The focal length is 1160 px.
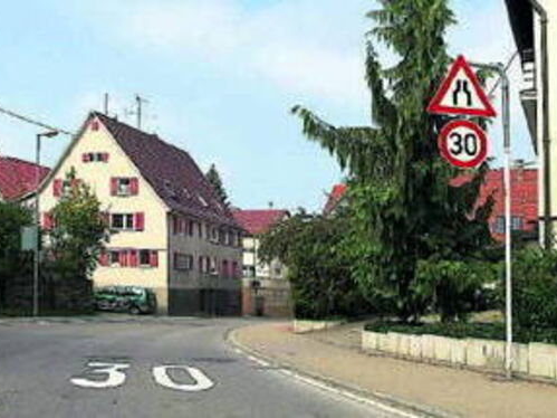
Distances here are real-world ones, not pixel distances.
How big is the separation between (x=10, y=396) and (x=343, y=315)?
25.9 meters

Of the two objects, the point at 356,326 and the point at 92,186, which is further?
the point at 92,186

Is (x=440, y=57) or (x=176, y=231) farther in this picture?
(x=176, y=231)

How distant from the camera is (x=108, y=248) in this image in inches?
3037

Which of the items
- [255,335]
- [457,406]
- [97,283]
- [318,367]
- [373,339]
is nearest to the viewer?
[457,406]

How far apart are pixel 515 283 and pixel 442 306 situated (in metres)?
5.76

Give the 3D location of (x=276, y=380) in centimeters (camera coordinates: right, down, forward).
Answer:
(-4, 272, 1834)

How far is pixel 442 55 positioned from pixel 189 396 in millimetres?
11883

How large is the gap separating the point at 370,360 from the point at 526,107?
9.54 m

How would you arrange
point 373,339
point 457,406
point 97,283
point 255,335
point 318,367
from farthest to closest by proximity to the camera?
point 97,283, point 255,335, point 373,339, point 318,367, point 457,406

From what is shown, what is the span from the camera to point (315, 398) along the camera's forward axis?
50.9 feet

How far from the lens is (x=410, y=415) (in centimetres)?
1354

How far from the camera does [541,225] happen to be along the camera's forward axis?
2490 cm

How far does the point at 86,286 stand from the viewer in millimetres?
60442

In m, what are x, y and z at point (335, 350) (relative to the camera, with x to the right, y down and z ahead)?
(1.29, 3.20, 26.25)

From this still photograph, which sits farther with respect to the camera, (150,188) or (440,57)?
(150,188)

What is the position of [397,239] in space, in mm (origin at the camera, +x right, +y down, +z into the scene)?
(2495, 641, 24180)

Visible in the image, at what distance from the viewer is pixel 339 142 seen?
82.1 feet

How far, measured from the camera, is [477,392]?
609 inches

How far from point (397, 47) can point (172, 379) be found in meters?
10.4

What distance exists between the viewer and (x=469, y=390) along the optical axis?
1578 centimetres

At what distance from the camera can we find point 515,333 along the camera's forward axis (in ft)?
59.8

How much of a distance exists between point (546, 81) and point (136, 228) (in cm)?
5578
